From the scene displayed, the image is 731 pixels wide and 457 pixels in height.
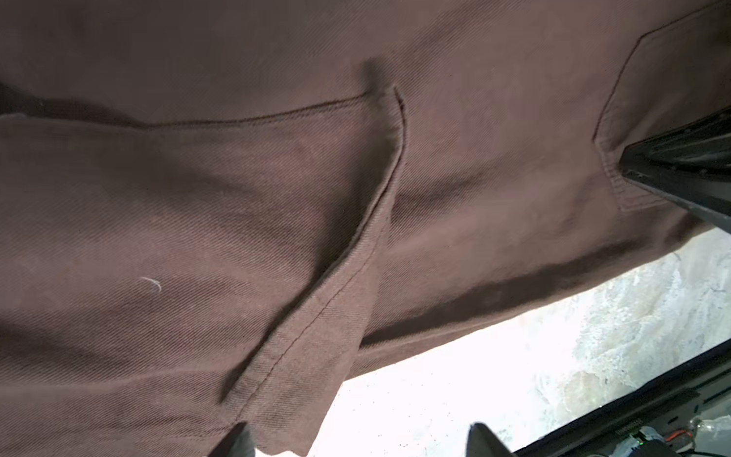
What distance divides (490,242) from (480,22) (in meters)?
0.128

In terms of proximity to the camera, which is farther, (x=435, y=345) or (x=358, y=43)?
(x=435, y=345)

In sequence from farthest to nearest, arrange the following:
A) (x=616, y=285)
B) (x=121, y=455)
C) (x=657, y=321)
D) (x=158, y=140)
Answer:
(x=657, y=321) → (x=616, y=285) → (x=121, y=455) → (x=158, y=140)

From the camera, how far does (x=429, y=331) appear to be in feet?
0.762

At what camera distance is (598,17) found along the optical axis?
21.3cm

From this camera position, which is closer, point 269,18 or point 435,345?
point 269,18

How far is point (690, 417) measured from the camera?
0.366 metres

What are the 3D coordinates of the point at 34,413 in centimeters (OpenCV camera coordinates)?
(-18.7, 9.8, 17.7)

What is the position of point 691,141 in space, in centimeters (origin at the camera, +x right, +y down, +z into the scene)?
(19.2, -4.8, 20.1)

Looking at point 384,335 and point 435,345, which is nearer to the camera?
point 384,335

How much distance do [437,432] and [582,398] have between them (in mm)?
159

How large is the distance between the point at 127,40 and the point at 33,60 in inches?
1.56

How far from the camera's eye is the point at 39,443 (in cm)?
18.2

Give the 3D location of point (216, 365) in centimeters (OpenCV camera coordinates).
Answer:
(-9.3, 8.0, 19.8)

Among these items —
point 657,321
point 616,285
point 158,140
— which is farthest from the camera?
point 657,321

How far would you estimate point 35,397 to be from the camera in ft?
0.575

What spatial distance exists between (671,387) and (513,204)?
1.070 ft

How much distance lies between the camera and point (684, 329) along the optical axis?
13.44 inches

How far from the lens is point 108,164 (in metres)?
0.163

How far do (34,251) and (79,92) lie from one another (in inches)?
3.03

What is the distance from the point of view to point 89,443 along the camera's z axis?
191 millimetres

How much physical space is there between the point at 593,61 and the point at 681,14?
2.77 inches

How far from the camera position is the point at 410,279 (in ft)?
0.735
